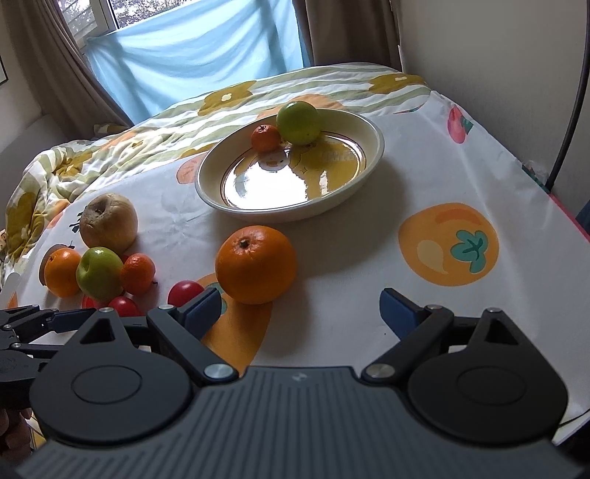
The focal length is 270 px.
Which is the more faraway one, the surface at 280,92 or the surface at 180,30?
The surface at 180,30.
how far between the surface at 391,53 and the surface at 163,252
147 centimetres.
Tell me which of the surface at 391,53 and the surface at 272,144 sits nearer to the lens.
The surface at 272,144.
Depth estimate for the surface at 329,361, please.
16 centimetres.
